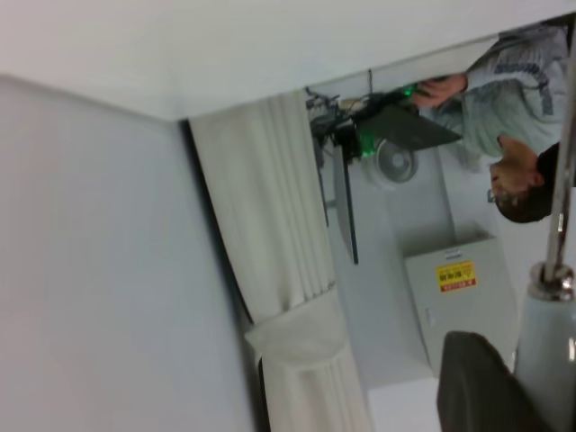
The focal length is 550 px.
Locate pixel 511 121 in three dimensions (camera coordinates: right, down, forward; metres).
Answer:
(0.837, -0.365, 2.029)

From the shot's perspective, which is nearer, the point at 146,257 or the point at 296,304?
the point at 146,257

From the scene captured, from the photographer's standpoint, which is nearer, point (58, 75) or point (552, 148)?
point (58, 75)

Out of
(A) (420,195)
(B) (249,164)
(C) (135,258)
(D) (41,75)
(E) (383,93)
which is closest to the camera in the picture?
(D) (41,75)

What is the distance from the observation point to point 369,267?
336.3cm

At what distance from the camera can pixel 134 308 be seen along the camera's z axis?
1.917 feet

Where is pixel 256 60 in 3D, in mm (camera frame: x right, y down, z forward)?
(-28, -167, 570)

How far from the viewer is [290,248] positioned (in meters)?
0.887

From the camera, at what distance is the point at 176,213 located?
30.29 inches

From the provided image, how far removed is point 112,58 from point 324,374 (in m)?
0.638

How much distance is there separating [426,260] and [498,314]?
1.669 ft

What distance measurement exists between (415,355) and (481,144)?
5.225ft

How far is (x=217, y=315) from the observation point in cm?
84.1

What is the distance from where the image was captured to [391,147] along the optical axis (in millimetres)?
3104

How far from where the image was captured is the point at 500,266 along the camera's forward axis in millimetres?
3183

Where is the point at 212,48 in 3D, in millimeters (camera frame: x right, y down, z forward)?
(-63, -154, 488)

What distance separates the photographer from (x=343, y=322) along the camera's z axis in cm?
96.2

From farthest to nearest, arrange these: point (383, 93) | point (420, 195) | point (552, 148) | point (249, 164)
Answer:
point (420, 195) → point (552, 148) → point (383, 93) → point (249, 164)

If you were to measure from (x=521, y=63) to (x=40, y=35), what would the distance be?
1612 mm

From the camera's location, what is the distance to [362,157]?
2312mm

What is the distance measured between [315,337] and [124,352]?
0.436 metres

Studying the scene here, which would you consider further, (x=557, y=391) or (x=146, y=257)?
(x=146, y=257)

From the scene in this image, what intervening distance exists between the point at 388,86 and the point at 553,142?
0.830 m
